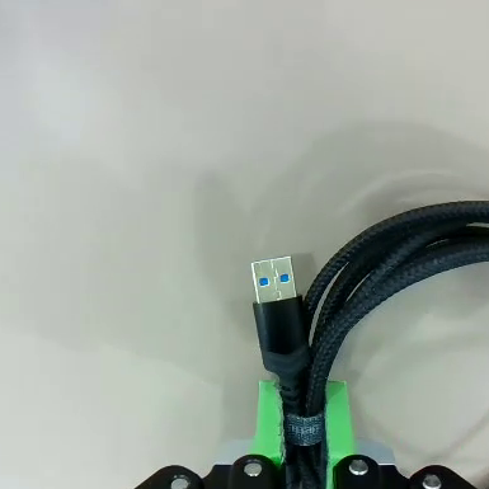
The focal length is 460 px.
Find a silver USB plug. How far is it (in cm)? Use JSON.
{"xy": [277, 283], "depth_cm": 12.7}
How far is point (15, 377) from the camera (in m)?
0.156
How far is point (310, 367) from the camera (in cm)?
13.3
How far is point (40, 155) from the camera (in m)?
0.130
